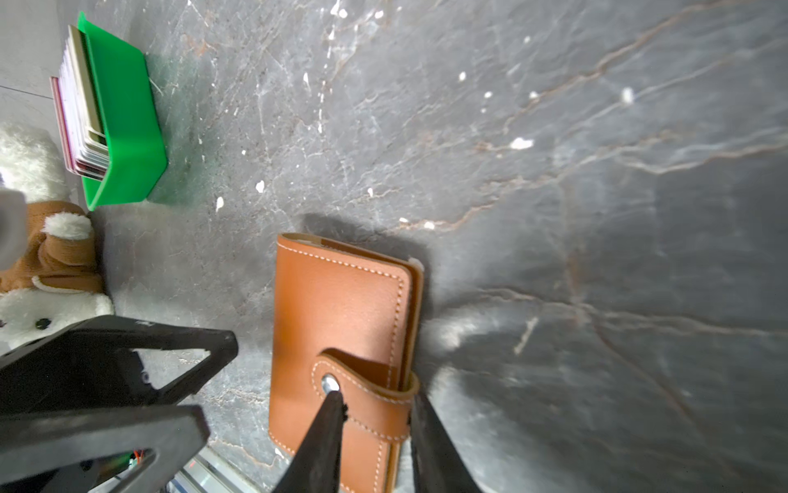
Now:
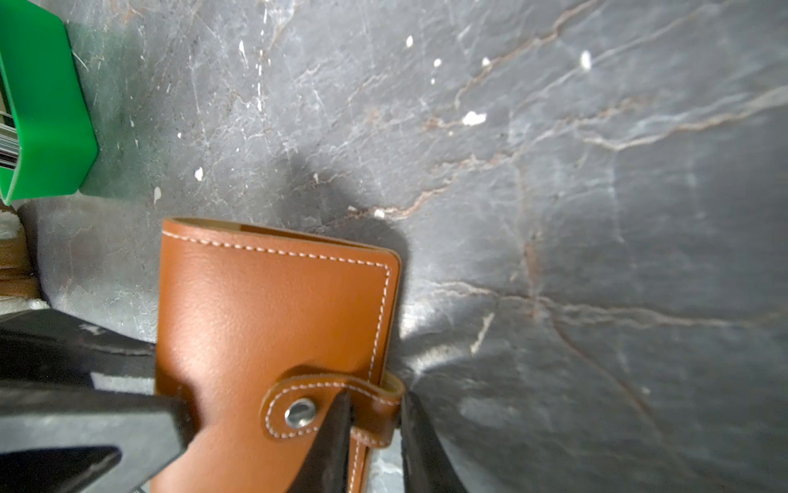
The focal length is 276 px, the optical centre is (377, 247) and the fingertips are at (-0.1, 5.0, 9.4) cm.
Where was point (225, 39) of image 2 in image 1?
[290, 71]
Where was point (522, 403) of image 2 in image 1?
[564, 402]
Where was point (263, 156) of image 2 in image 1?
[321, 172]
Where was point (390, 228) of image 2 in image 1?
[438, 238]
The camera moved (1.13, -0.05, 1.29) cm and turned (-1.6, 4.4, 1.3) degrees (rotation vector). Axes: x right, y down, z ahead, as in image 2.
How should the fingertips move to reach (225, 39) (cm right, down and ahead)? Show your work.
Match in image 1: (290, 71)
Lens distortion: small
Without the rotation = (290, 71) rotated by (1.6, -4.4, -1.3) degrees = (260, 57)
Shift in x = 260 - 225 = 35 px
Pixels from centre = 260 - 377 = -117 px
Depth = (focal length * move right - pixels from centre * move ahead) / shift = (276 * 1.13 - (-117) * 1.29) / 35 = (311.88 - (-150.93)) / 35 = 462.81 / 35 = 13.2 cm
Right of the camera: about -7.3 cm
Down from the camera: about -9.3 cm
From the fingertips = (right, down, depth) - fingertips = (-7.3, -9.3, 13.2) - (-0.1, 5.0, 9.4) = (-7.2, -14.3, 3.8) cm
If I closed now, would that point be between the fingertips? no
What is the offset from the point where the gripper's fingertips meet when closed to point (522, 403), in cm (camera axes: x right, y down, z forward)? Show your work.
Match in image 1: (564, 402)
Lens distortion: small
Without the rotation = (564, 402) rotated by (1.6, -4.4, -1.3) degrees = (535, 381)
Shift in y = 381 - 403 = -22 px
Pixels from centre = 381 - 247 = 134 px
Depth = (focal length * move down - pixels from centre * move ahead) / shift = (276 * (-0.05) - 134 * 1.29) / (-22) = (-13.8 - 172.86) / (-22) = -186.66 / (-22) = 8.5 cm
Right of the camera: about 4.5 cm
Down from the camera: about 4.5 cm
From the fingertips = (right, down, depth) - fingertips = (4.5, 4.5, 8.5) - (-0.1, 5.0, 9.4) = (4.6, -0.5, -0.9) cm
If I closed now, would that point be between the fingertips? maybe
